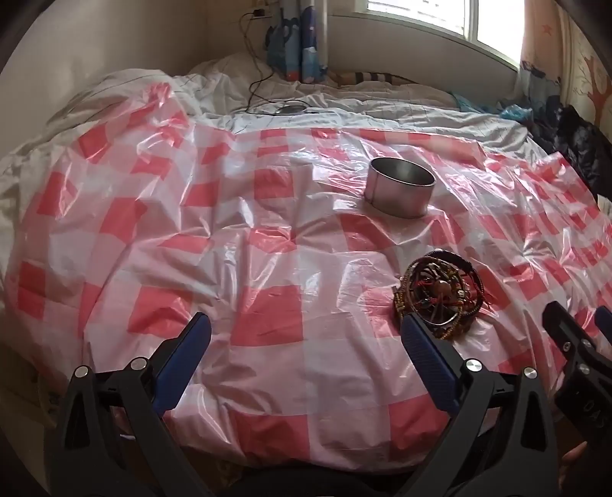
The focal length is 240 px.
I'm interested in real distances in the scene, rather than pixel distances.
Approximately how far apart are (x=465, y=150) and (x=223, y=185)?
54.0cm

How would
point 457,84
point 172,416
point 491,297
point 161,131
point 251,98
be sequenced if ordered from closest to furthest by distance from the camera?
1. point 172,416
2. point 491,297
3. point 161,131
4. point 251,98
5. point 457,84

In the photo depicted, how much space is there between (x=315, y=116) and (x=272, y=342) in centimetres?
62.8

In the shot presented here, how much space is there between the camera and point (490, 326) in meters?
0.166

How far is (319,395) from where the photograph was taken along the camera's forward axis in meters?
0.138

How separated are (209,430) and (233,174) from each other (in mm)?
324

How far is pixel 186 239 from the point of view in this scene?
26.7cm

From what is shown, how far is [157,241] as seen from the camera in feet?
0.806

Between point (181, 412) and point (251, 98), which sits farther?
point (251, 98)

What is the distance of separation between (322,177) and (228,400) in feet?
0.994

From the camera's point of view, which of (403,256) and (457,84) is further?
(457,84)

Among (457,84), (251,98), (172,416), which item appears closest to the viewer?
(172,416)

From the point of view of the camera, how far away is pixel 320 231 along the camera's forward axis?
0.276 m

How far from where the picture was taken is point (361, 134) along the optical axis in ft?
1.583

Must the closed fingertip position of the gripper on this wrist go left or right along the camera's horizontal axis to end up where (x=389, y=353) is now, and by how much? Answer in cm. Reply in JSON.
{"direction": "right", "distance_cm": 6.5}

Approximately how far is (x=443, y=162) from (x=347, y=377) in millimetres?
468

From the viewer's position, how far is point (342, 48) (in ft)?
2.660

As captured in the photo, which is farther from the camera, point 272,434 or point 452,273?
point 452,273

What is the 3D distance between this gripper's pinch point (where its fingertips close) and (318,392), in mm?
64

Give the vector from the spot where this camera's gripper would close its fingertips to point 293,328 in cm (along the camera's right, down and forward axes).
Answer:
(-0.8, 2.5, 4.1)

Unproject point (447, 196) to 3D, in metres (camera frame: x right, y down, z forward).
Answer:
(0.216, -0.078, 0.300)

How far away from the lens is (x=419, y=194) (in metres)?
0.267

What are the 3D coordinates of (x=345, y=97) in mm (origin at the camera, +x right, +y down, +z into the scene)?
(163, -584, 764)

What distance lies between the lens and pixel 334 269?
222 millimetres

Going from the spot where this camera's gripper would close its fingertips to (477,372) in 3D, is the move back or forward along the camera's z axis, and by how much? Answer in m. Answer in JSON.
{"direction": "back", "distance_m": 0.075}

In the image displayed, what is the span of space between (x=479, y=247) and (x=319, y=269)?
0.197 m

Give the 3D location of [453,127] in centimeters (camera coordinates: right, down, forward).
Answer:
(51.4, -41.6, 61.3)
